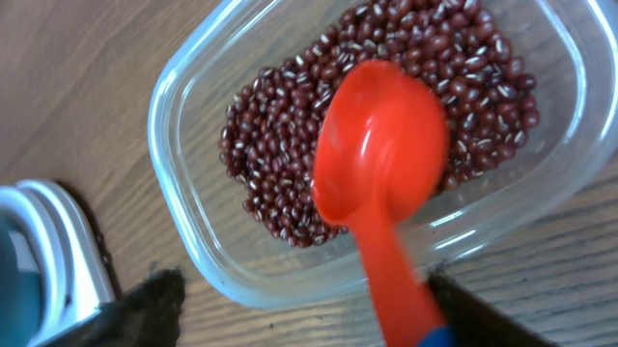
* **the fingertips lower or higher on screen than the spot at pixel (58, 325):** higher
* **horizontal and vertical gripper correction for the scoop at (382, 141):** right: 2.7 cm; up: 3.5 cm
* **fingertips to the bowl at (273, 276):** 11.8 cm
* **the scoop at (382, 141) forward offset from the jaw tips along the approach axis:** 3.4 cm
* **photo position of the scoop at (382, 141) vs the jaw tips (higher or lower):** higher
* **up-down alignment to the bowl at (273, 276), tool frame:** down: 7.7 cm
